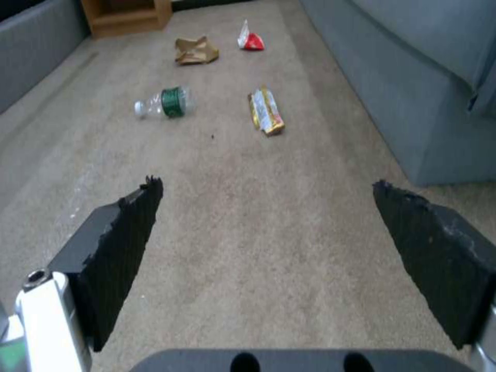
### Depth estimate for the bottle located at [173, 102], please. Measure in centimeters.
about 74.1 cm

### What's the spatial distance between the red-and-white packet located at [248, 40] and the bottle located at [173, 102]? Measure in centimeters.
about 48.8 cm

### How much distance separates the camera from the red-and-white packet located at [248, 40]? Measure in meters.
about 1.071 m

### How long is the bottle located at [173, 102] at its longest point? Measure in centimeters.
about 18.0 cm

